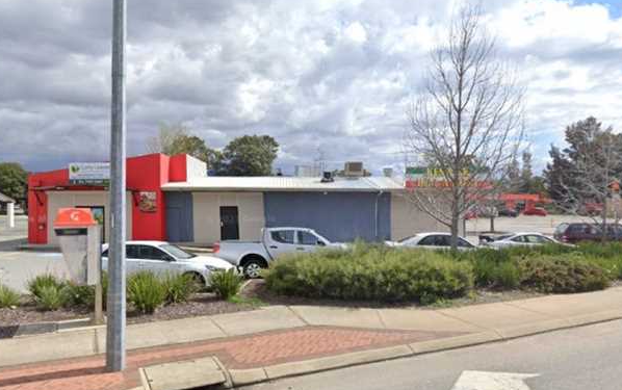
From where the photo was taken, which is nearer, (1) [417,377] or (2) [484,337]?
(1) [417,377]

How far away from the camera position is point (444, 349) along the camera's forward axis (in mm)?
6599

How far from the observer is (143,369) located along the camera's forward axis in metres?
5.48

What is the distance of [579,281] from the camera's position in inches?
417

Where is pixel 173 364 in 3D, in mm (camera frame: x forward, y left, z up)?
(5645, 1652, -2028)

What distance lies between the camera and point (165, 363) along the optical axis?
570cm

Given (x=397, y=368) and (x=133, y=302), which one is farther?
(x=133, y=302)

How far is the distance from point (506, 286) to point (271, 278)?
4985 millimetres

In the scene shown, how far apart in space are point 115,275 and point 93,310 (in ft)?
11.8

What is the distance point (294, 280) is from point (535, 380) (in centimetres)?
479

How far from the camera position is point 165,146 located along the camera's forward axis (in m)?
50.7

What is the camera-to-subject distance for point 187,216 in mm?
25836

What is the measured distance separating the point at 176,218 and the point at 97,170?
4806 mm

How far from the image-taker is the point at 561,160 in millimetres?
64609

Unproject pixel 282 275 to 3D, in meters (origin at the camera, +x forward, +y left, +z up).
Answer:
(9.59, 0.58, -1.61)

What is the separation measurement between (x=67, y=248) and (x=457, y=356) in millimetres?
5863

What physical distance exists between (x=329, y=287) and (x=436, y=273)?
6.70ft

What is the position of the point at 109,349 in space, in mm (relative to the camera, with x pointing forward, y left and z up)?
(5402, 2321, -1786)

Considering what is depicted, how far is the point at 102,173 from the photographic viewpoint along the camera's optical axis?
24.8 m

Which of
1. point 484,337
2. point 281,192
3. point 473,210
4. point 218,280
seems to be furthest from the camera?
point 281,192

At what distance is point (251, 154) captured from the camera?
66.7 metres

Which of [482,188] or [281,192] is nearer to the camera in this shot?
[482,188]

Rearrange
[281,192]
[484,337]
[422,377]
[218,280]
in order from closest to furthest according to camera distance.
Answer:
[422,377], [484,337], [218,280], [281,192]
